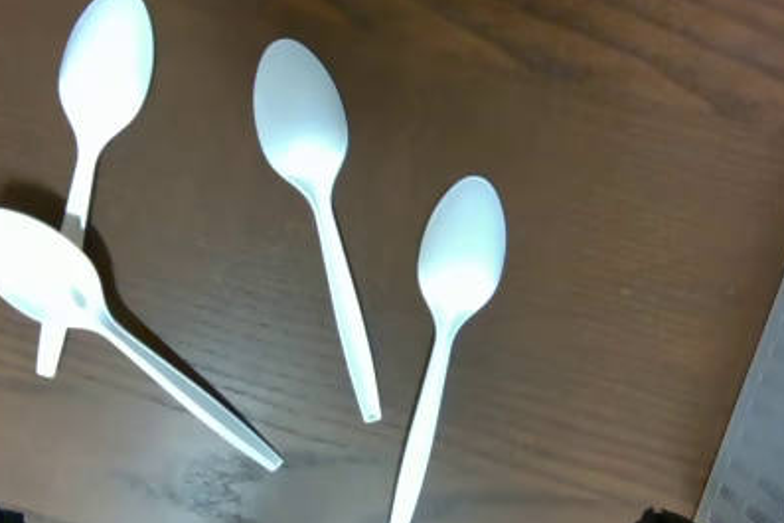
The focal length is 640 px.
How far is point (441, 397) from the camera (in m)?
0.29
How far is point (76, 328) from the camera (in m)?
0.28
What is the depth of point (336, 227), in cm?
27.7
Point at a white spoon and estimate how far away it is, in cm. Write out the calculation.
Position in the image: (301, 117)
Edges: (284, 41), (354, 389)
Apparent size = √((354 − 284)² + (389 − 41)²) = 355 px
Physical size ≈ 15.2 cm
Depth = focal length × physical size / apparent size = 640 × 15.2 / 355 = 27.4 cm
